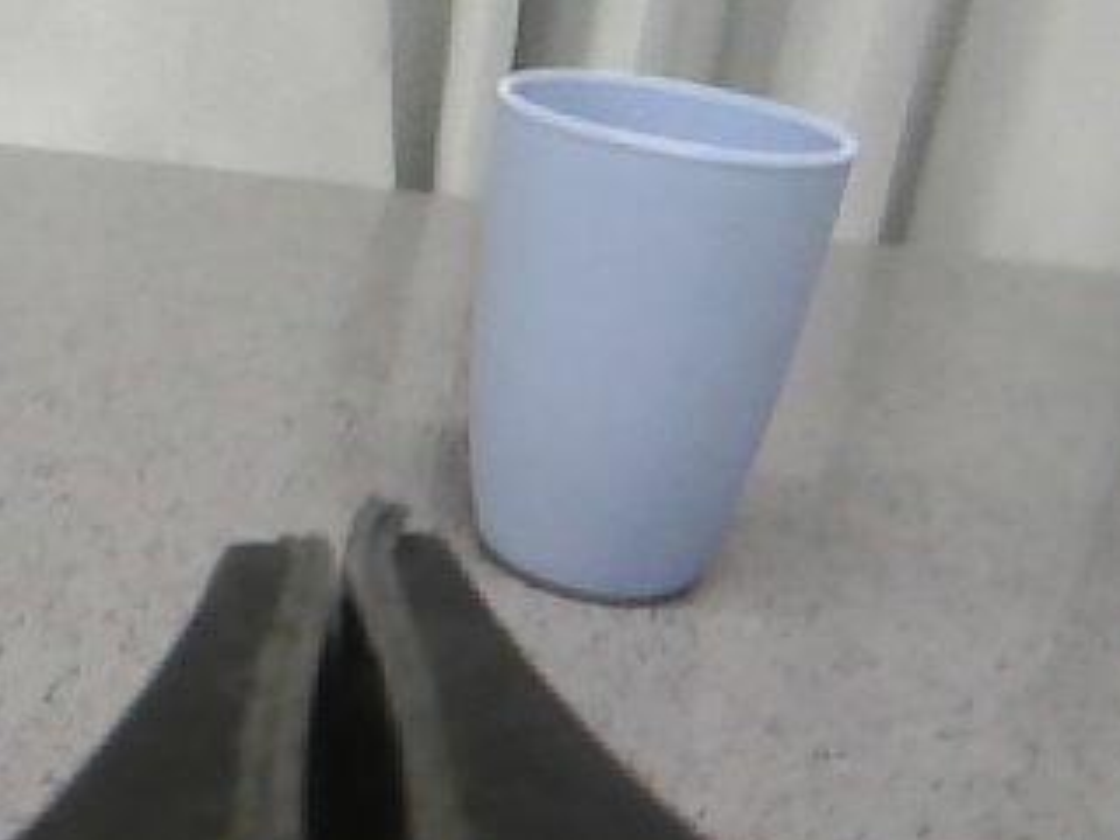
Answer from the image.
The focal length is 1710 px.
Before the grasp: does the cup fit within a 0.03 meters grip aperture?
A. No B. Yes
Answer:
A.
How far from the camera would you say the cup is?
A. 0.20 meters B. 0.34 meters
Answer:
B.
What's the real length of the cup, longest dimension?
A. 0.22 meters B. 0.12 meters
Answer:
B.
